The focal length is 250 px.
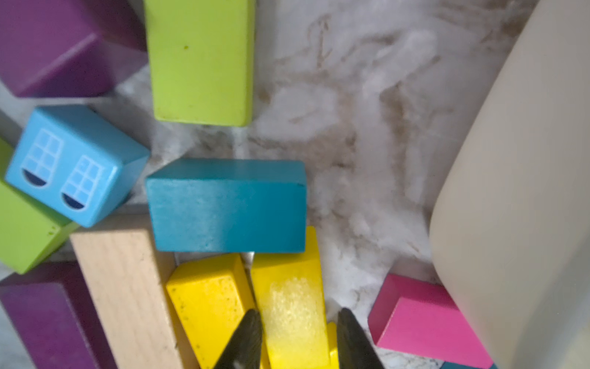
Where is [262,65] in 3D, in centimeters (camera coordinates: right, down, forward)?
(-1.1, -3.9, 8.8)

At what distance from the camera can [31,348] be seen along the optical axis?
110 mm

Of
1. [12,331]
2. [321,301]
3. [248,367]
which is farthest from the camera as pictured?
[12,331]

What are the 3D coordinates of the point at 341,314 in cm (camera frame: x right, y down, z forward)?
(1.7, 4.3, 8.9)

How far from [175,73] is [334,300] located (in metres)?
0.110

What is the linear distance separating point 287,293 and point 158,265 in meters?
0.052

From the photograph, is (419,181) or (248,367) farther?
(419,181)

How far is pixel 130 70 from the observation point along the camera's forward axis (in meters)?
0.084

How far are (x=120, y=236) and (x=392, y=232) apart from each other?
0.108m

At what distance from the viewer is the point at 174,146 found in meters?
0.097

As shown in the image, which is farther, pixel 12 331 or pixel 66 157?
pixel 12 331

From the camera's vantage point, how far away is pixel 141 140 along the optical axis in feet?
0.315

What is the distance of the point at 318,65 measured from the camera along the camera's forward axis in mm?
88

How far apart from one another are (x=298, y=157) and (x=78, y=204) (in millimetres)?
78

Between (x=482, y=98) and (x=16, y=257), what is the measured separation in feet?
0.598

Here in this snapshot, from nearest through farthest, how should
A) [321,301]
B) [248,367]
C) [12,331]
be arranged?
[248,367] → [321,301] → [12,331]

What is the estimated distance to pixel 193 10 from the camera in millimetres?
70

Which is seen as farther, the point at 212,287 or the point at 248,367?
the point at 212,287

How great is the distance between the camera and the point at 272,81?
9.0 cm

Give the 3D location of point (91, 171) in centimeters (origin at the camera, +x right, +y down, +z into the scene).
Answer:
(-6.5, -0.4, 8.1)

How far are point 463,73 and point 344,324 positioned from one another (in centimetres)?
9.3

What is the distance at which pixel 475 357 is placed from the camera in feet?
0.375

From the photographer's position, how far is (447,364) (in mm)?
132
